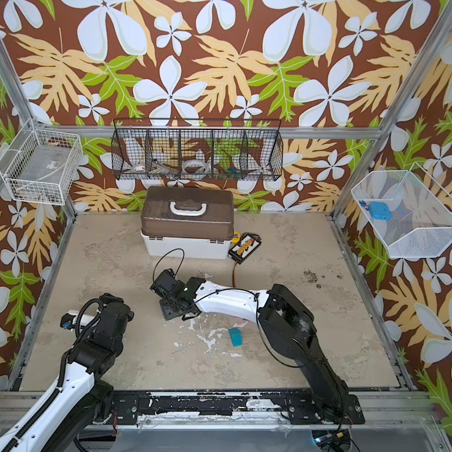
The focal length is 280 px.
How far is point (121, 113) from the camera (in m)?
0.912
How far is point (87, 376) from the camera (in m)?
0.549
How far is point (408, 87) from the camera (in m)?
0.826
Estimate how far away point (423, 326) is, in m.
0.796
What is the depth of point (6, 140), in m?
0.820
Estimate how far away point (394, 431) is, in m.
0.732
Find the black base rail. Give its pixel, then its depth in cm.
(268, 407), 76.6 cm
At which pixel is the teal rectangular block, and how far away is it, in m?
(235, 336), 0.878 m
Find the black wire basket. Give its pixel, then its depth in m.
(148, 148), 0.980 m
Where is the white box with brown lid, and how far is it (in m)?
(176, 222), 0.908 m
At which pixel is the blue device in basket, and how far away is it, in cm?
(379, 210), 87.4 cm
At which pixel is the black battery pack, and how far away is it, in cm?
(249, 243), 110.7 cm
